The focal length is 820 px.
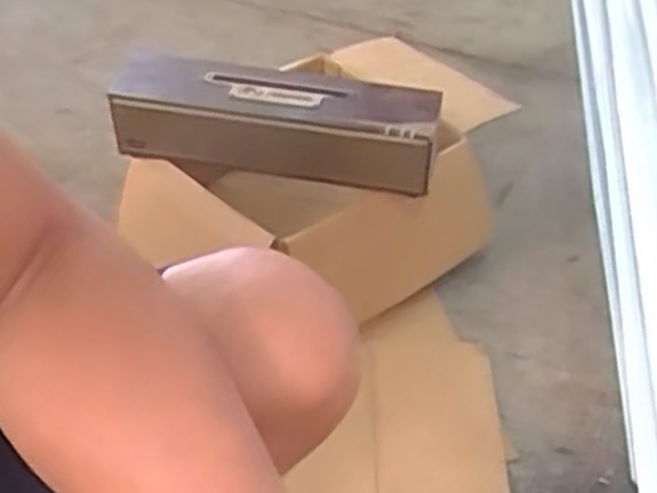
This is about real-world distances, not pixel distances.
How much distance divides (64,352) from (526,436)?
0.65 meters

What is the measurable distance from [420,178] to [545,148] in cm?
37.3

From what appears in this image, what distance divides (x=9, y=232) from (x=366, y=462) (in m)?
0.57

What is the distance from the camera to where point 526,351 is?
3.124 ft

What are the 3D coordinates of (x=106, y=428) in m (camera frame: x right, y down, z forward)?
(-0.085, 0.070, 0.319)

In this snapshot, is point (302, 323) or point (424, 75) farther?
point (424, 75)

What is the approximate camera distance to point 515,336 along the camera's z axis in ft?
3.16

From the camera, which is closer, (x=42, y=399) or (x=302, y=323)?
(x=42, y=399)

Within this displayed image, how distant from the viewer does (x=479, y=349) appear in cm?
95.0

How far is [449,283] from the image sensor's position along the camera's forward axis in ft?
3.35

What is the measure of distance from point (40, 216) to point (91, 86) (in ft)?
4.19

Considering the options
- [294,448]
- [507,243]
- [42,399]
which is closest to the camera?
[42,399]

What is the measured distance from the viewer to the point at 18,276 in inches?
13.44

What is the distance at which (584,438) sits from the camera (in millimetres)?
871

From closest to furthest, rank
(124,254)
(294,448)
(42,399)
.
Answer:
(42,399), (124,254), (294,448)

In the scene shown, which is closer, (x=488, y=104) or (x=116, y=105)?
(x=116, y=105)

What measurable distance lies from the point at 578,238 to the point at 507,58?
57.3cm

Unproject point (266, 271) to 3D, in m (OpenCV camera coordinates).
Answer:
(-0.032, 0.013, 0.434)

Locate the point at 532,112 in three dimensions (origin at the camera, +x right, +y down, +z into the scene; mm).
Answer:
(338, -221, 1346)

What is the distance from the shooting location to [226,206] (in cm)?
101.1

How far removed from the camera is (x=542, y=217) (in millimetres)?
1140

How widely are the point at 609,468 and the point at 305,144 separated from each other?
49.1 centimetres

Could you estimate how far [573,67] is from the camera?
1435 millimetres
